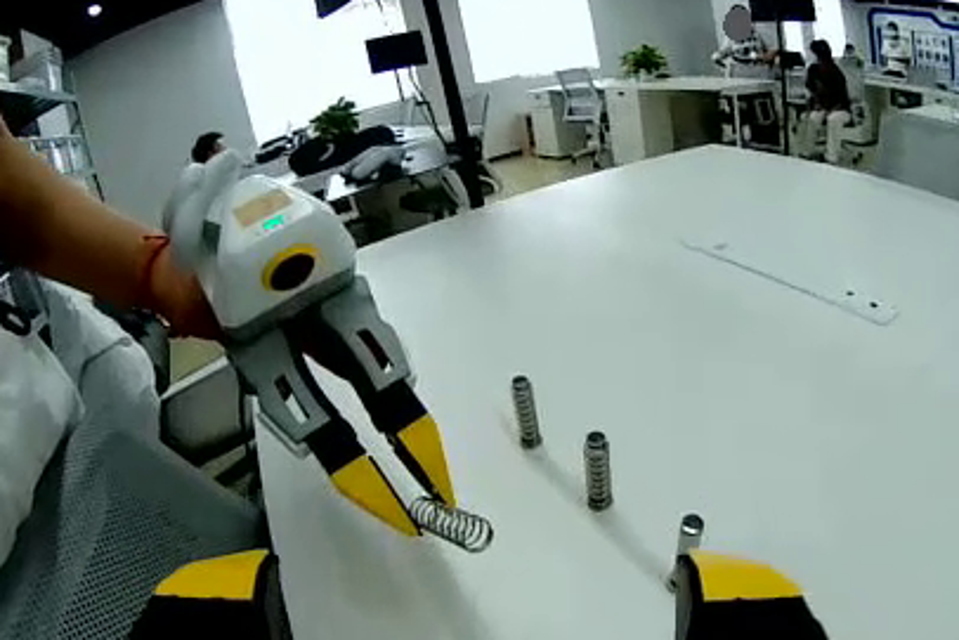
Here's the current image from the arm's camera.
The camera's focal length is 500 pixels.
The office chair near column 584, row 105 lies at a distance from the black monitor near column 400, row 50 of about 1766mm.
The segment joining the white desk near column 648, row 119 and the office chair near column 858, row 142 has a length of 2326mm.
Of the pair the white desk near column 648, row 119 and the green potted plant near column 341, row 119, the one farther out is the white desk.
